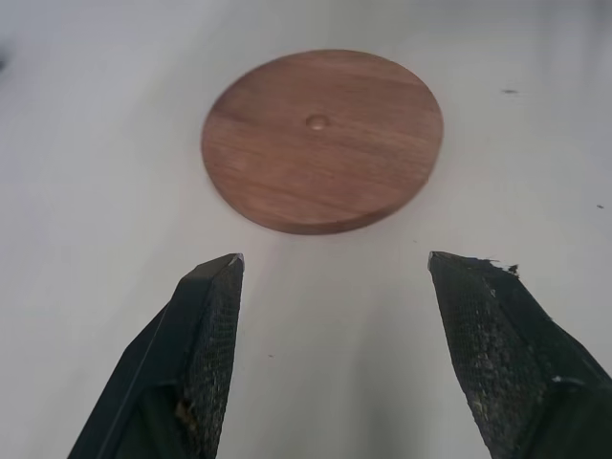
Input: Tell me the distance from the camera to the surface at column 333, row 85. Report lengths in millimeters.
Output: About 238 mm.
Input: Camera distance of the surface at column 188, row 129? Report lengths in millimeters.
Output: About 249 mm.
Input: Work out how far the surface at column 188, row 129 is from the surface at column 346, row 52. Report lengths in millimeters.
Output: About 118 mm.
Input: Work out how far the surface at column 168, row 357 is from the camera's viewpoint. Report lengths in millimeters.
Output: About 61 mm.
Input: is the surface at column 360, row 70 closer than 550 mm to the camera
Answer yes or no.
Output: Yes.
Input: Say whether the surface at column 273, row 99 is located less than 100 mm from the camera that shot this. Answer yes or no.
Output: No.
